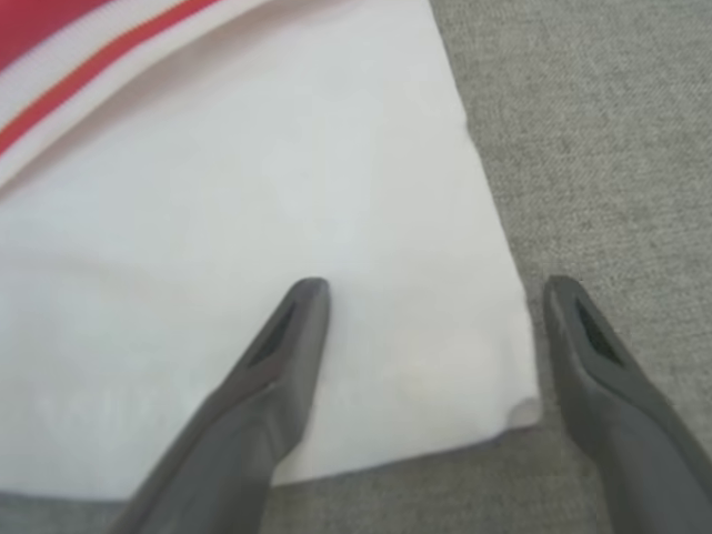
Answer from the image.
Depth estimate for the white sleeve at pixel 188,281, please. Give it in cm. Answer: 10.4 cm from the camera.
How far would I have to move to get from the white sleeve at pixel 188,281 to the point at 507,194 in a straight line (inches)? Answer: Best guess: 2.4 in.
